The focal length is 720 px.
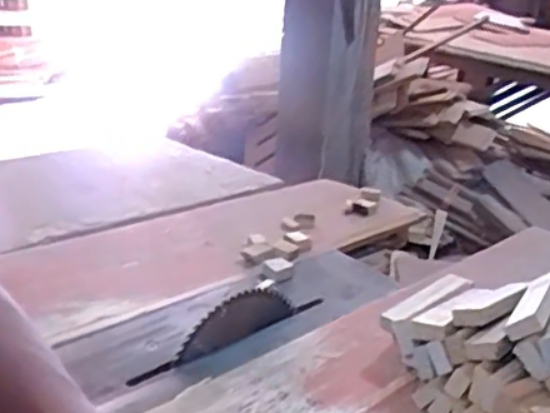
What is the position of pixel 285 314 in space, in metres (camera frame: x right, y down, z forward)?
(0.014, 0.141, 0.933)

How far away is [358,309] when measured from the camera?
3.126 feet

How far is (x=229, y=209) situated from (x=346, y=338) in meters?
0.455

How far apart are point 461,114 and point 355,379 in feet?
7.150

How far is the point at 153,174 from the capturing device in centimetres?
142.3

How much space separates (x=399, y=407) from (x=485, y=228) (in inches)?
85.85

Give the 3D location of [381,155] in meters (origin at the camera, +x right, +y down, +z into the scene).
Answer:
(0.423, -0.199, 2.838)

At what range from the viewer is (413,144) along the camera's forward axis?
2.898 m

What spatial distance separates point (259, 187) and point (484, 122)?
1.724 meters

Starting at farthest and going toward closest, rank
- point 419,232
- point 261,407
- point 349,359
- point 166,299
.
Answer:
1. point 419,232
2. point 166,299
3. point 349,359
4. point 261,407

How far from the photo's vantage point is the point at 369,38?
111.85 inches

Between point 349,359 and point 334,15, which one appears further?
point 334,15

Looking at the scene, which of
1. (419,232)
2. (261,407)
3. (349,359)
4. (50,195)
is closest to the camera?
(261,407)

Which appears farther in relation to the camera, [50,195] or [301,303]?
[50,195]

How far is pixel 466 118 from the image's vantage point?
2791mm

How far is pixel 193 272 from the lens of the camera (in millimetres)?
1043

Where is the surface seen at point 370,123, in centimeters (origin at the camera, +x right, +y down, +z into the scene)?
(36.9, -31.9, 277.3)

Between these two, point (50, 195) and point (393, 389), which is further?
point (50, 195)

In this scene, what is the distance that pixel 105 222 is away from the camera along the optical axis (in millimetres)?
1191

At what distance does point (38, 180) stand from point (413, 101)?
1.730 metres

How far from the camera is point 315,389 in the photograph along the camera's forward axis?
775mm

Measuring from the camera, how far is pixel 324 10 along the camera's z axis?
9.172 ft

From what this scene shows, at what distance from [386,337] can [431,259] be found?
1.829 m
